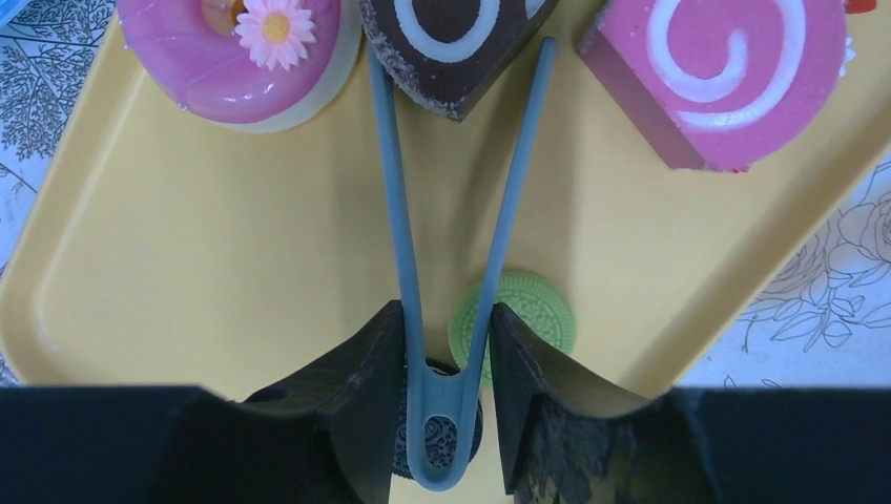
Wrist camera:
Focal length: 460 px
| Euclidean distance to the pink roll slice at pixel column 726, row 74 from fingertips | 10.1 centimeters |
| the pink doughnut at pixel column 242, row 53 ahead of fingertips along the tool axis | 3.9 centimeters |
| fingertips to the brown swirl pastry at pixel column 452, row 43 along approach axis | 2.7 centimeters |
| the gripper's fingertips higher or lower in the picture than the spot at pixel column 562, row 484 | Higher |
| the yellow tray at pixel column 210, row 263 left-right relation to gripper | Left |
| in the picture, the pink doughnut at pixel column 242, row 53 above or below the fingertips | Above |
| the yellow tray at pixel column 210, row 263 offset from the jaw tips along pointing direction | 2.7 centimeters |
